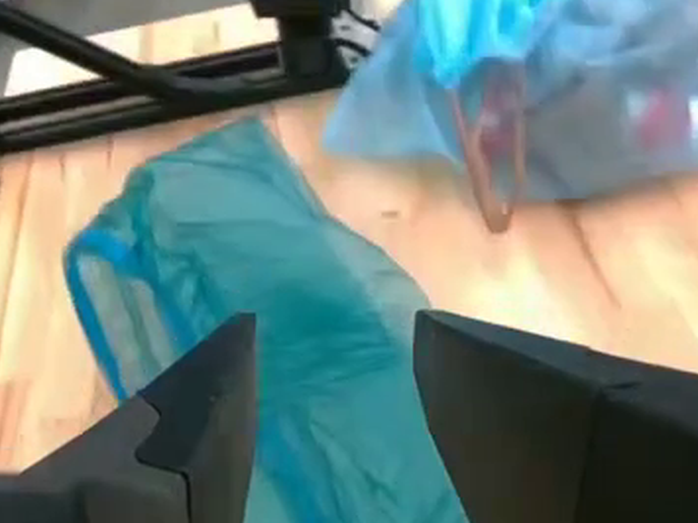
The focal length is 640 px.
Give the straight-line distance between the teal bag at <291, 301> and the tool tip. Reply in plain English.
31.8 cm from the fingertips.
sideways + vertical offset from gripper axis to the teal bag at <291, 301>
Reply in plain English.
Shift 0.1 cm right and 14.1 cm down.
